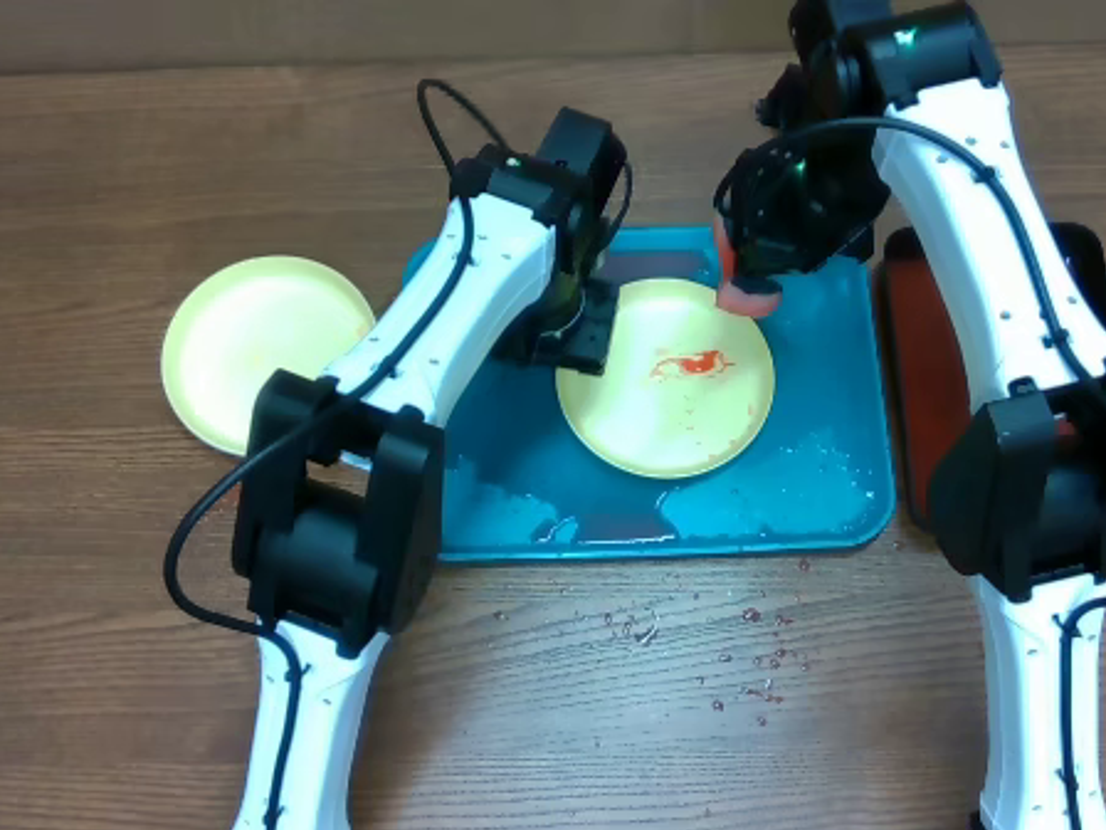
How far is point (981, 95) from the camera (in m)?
0.60
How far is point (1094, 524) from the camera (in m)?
0.58
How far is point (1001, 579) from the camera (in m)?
0.59
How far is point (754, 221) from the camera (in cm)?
76.0
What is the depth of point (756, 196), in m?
0.77
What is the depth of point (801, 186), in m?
0.74
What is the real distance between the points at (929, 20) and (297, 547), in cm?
44.0
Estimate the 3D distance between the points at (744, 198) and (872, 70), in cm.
16.7
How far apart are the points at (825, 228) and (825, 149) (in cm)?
6.1
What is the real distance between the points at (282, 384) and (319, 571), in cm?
9.6
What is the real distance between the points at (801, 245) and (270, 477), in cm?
40.4
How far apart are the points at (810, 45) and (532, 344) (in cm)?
28.4
